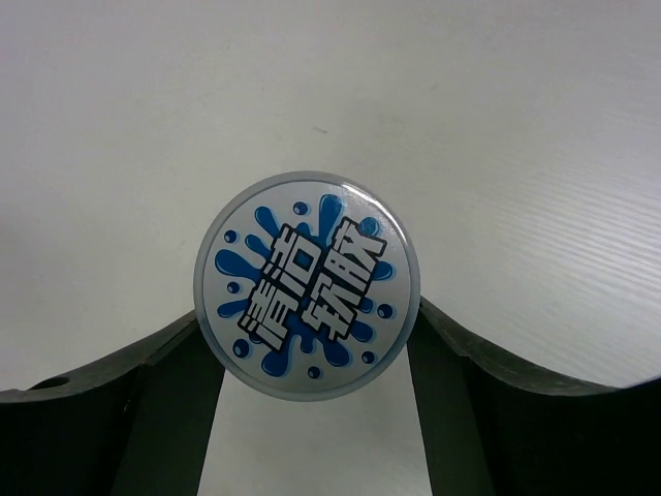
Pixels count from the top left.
Which sits further from the lens, pixel <108, 97> or pixel <423, 184>? pixel <108, 97>
What depth does the camera see pixel <65, 21> at in millimetres? No need to be exact. approximately 331 millimetres
From this vantage point, how far off is pixel <387, 383> in millimetres? No need to be exact. approximately 208 millimetres
